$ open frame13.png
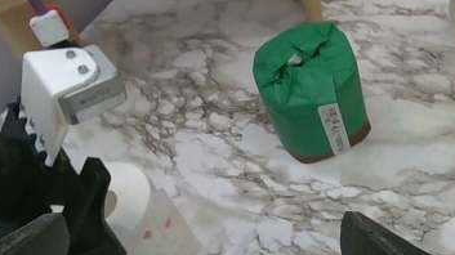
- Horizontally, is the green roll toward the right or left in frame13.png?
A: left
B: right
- B
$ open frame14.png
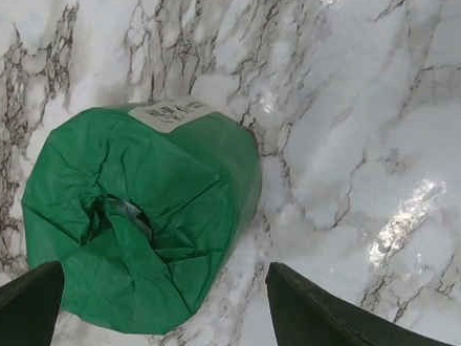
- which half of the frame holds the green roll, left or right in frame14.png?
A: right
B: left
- B
